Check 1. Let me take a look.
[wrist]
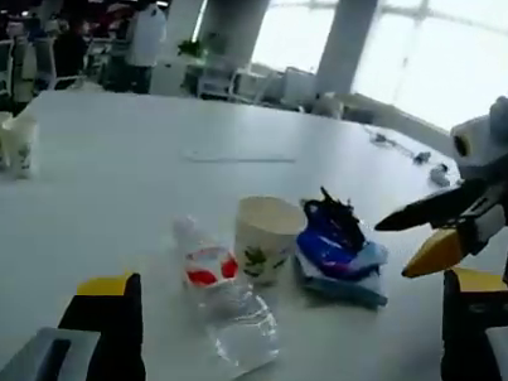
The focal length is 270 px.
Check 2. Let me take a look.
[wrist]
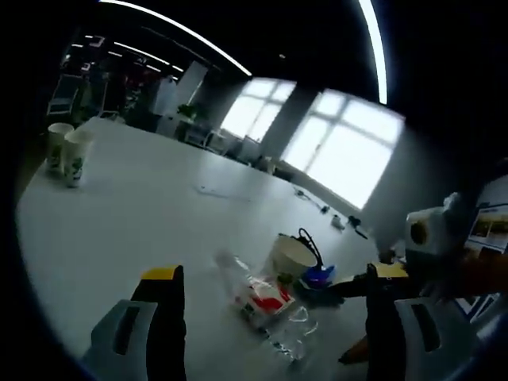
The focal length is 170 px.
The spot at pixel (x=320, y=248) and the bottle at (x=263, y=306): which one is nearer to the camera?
The bottle at (x=263, y=306).
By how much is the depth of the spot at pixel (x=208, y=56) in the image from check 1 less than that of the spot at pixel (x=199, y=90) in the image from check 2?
1231 mm.
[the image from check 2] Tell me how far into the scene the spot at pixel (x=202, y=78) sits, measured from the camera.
4123 mm.
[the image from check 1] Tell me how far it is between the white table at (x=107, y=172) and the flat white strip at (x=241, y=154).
318 mm.
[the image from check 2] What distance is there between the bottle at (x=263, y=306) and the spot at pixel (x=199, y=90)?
5940 mm.
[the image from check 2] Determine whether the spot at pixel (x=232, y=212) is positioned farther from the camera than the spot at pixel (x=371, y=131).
No.
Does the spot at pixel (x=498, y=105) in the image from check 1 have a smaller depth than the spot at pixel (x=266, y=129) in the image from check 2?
Yes.
